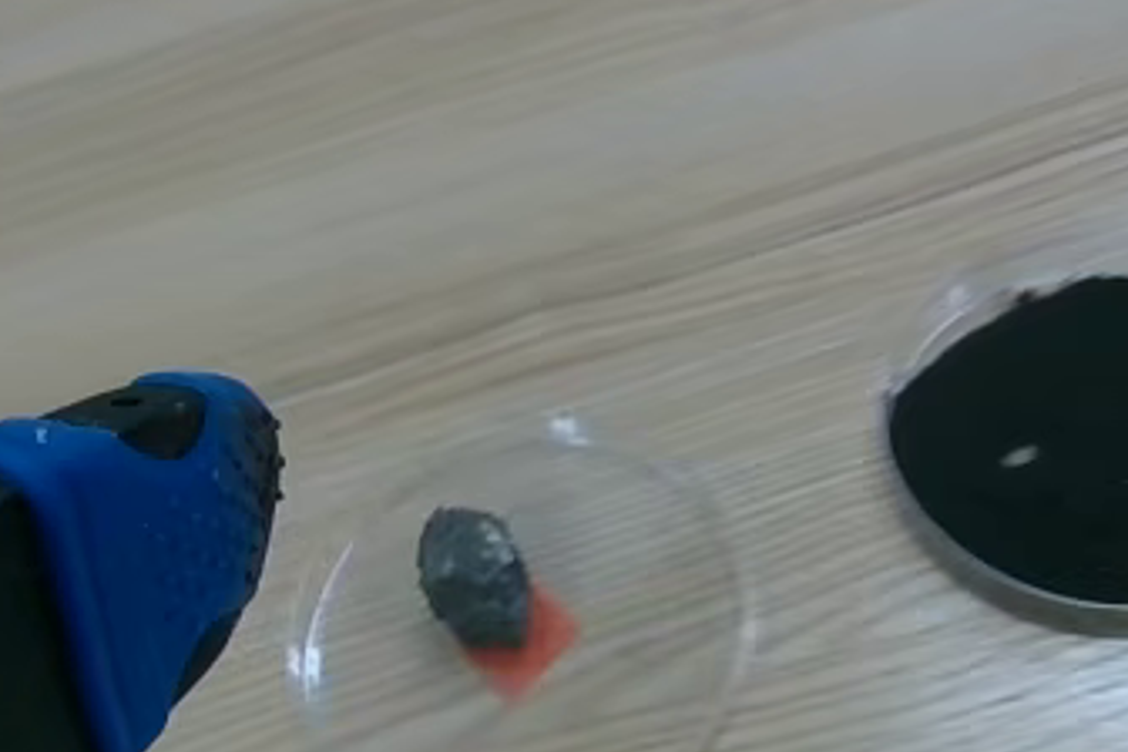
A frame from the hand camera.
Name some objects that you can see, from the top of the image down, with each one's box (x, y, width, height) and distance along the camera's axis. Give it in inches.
- dark gray rock: [416, 507, 114, 144]; 10.0 in
- orange tape strip: [463, 584, 118, 118]; 10.4 in

